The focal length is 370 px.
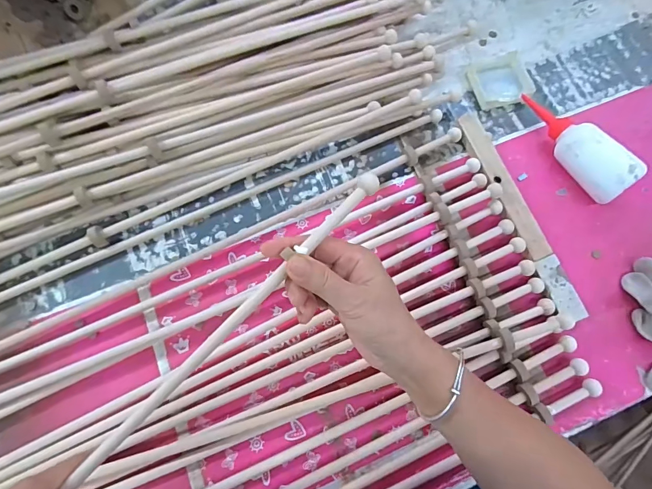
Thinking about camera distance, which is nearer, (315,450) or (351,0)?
(315,450)

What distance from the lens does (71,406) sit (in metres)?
0.426

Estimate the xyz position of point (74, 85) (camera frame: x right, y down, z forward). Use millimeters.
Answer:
(-281, -178, 447)

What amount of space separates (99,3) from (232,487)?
646 millimetres

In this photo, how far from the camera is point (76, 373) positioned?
16.94 inches

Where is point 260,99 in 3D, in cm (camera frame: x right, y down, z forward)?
(-8.3, -18.6, 49.7)

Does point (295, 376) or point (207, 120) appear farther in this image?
point (207, 120)

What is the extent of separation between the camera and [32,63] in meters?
0.471

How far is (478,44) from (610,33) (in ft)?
0.662

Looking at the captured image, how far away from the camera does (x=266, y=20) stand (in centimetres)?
51.1

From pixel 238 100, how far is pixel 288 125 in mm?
68

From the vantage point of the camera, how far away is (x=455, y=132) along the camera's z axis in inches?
19.13

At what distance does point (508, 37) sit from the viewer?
55.1 centimetres

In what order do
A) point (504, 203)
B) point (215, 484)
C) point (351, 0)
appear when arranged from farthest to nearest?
point (351, 0) → point (504, 203) → point (215, 484)

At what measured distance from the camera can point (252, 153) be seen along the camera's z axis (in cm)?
49.9

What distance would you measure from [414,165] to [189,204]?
29.2 cm

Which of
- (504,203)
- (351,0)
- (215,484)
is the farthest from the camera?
(351,0)

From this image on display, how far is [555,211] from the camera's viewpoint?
1.549ft

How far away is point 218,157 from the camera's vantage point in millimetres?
488

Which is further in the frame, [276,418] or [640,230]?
[640,230]

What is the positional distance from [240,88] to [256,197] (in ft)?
0.457

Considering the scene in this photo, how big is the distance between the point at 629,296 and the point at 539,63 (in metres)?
0.349

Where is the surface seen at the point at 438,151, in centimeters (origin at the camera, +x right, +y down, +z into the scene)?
(15.4, -12.5, 50.2)
